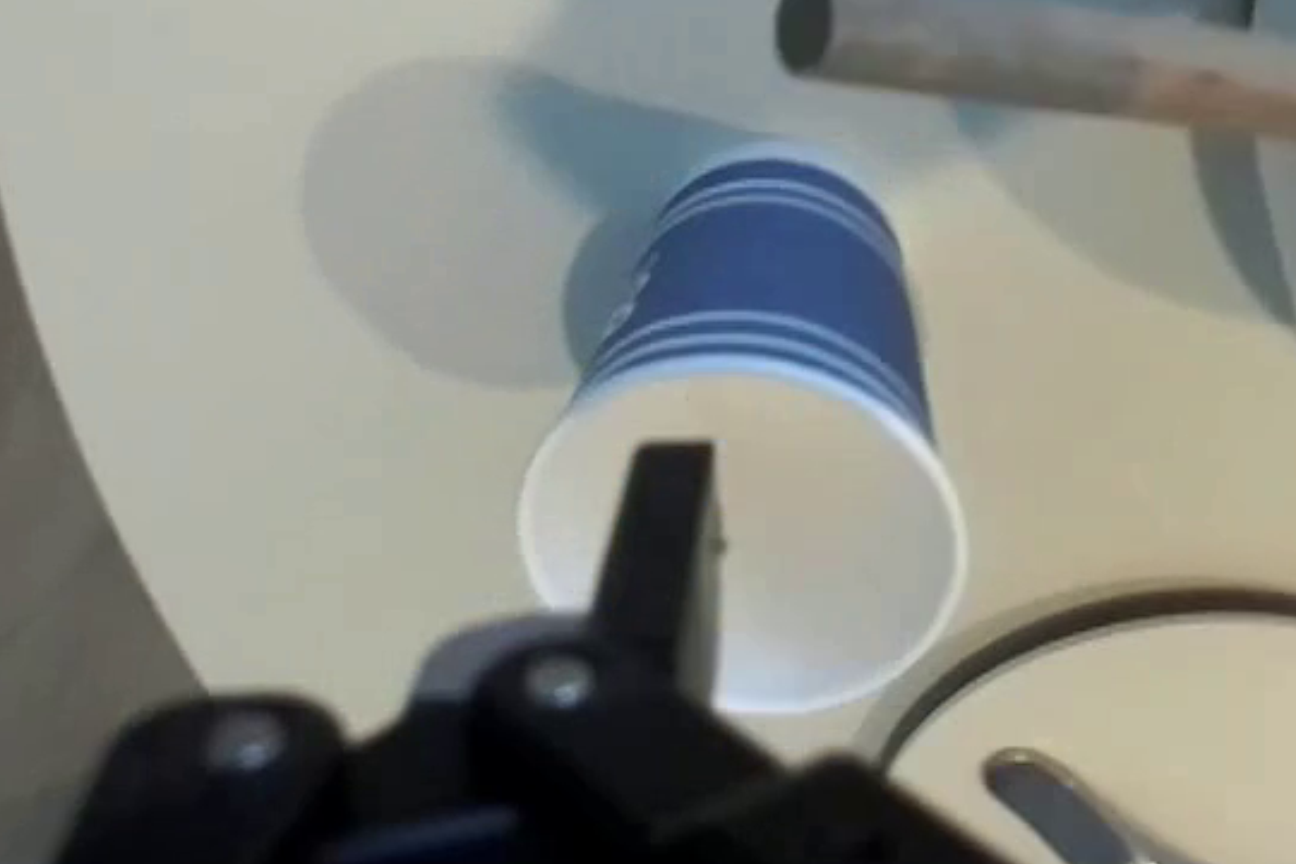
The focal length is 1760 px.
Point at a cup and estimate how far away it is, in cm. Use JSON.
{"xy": [752, 361], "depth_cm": 32.5}
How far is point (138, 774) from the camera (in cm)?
10.4
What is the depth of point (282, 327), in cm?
45.6
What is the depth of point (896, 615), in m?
0.364
